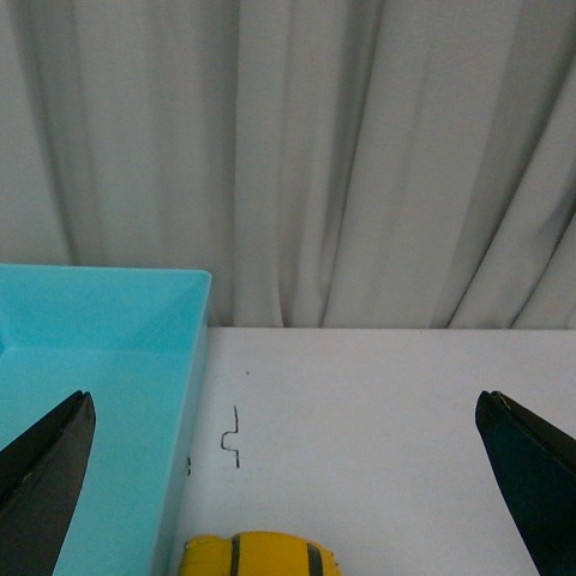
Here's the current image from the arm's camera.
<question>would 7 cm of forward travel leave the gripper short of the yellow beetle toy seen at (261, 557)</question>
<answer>Yes.</answer>
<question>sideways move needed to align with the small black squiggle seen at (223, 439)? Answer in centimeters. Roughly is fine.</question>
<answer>About 2 cm to the left.</answer>
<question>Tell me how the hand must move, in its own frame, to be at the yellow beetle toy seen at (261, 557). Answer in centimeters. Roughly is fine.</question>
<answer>You'd move 1 cm to the right, 23 cm down and 10 cm forward.</answer>
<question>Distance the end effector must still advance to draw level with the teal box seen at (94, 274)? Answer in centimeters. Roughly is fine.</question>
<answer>The teal box seen at (94, 274): 35 cm.</answer>
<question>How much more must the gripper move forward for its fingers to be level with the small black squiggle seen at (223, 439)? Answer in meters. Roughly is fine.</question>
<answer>0.23 m more.</answer>
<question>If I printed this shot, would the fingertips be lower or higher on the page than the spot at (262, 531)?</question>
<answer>The fingertips are higher in the shot.</answer>
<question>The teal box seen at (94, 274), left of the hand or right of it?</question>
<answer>The teal box seen at (94, 274)? left.</answer>
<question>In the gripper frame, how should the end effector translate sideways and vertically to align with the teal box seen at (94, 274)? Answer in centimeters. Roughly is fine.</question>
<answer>In the gripper's frame, pointing the fingers straight at the teal box seen at (94, 274) calls for a shift of 15 cm to the left and 15 cm down.</answer>
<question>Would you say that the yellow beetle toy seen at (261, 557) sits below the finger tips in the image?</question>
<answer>Yes.</answer>
